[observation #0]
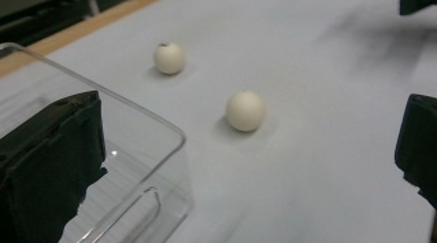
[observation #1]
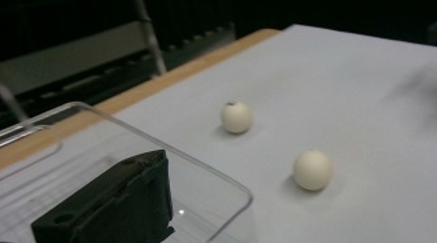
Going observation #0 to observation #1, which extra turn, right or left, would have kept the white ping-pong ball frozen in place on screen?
right
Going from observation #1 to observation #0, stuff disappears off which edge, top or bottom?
top
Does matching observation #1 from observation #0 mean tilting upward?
yes
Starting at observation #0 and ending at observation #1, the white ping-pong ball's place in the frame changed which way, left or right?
right
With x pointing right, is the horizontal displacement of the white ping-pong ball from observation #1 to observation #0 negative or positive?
negative
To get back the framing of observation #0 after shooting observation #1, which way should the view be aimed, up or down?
down
